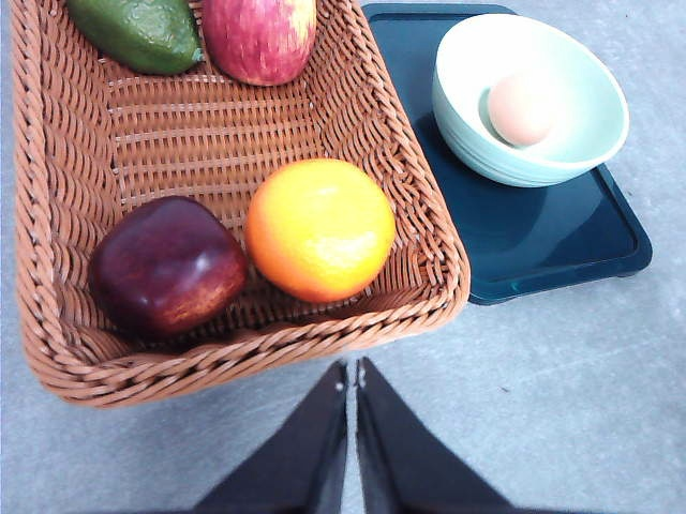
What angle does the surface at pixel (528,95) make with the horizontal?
25°

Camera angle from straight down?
29°

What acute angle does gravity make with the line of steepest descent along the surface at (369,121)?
28°

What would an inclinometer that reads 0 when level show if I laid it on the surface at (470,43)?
60°

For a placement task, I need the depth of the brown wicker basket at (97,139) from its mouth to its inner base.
56 mm

